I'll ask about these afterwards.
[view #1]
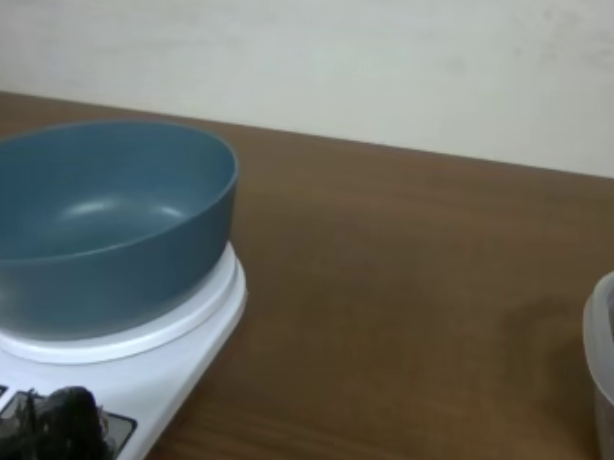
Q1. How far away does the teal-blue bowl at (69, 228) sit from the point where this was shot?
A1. It's about 41 cm away.

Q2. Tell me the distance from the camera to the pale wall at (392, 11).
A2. Approximately 56 cm.

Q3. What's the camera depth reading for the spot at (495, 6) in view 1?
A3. 53 cm from the camera.

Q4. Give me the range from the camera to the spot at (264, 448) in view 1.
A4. 30 cm or so.

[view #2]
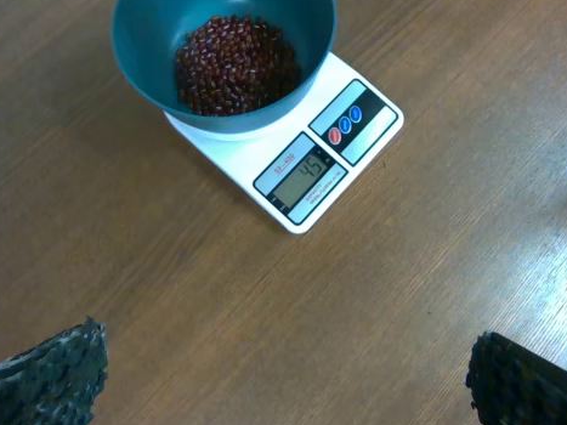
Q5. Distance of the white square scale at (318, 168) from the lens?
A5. I'd say 35 cm.

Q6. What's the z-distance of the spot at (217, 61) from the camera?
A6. Roughly 35 cm from the viewpoint.

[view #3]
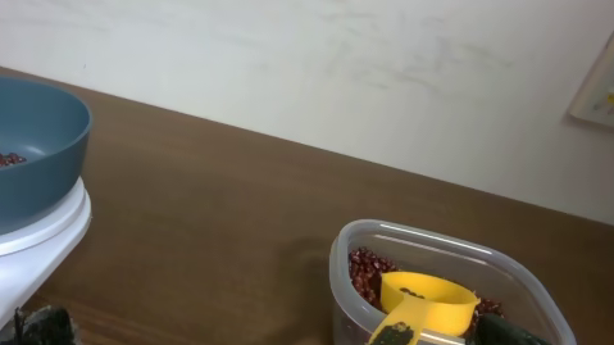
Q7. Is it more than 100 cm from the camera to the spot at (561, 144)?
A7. nope

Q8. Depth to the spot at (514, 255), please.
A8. The depth is 51 cm.

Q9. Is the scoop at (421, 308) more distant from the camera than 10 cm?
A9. yep

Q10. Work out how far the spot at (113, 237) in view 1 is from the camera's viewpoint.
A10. It's about 40 cm away.

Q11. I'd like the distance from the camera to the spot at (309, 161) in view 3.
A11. Around 59 cm.

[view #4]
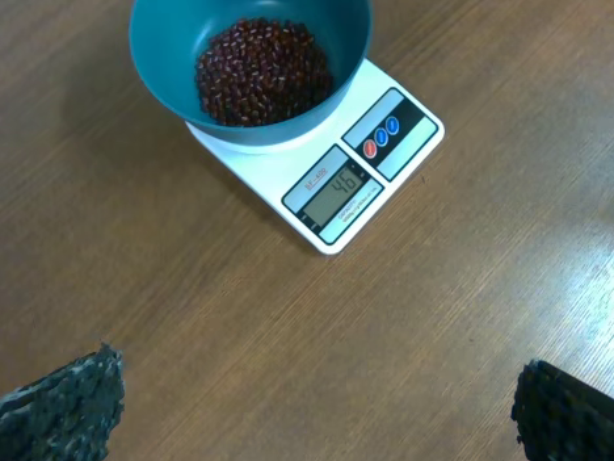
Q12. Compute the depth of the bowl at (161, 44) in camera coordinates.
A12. Roughly 33 cm.

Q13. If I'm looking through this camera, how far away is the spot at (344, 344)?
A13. It's roughly 34 cm from the lens.

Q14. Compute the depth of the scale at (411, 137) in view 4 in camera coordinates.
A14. I'd estimate 36 cm.

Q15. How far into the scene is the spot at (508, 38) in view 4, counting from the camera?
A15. It's roughly 40 cm from the lens.

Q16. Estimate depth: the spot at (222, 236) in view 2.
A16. Close to 36 cm.

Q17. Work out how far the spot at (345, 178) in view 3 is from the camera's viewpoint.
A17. About 57 cm.

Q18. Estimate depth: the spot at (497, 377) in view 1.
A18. Depth: 34 cm.

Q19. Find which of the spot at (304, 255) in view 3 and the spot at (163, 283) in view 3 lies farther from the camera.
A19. The more distant is the spot at (304, 255) in view 3.

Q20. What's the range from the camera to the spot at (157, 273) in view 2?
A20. 35 cm or so.

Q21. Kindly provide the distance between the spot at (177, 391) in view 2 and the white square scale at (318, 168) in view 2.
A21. It's about 22 cm.

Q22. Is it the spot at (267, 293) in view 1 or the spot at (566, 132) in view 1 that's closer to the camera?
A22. The spot at (267, 293) in view 1 is in front.

